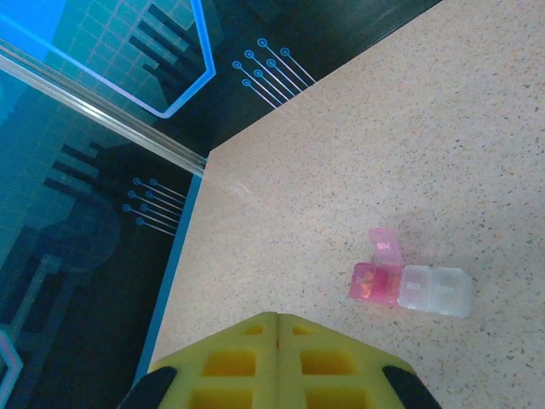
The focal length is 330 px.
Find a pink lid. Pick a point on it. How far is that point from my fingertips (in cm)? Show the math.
Where the fingertips would meet: pixel (278, 331), depth ≈ 9.3 cm
Pink lid: pixel (385, 240), depth ≈ 32.8 cm
Ahead = object depth - fingertip depth = 32.8 - 9.3 = 23.5 cm
Right of the fingertips ≈ 10.9 cm
Down from the fingertips ≈ -0.2 cm
Straight-line distance = √(ahead² + right² + down²) = √(23.5² + 10.9² + (-0.2)²) = 25.9 cm
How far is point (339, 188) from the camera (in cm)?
46.9
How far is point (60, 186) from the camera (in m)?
0.696
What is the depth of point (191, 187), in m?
0.910
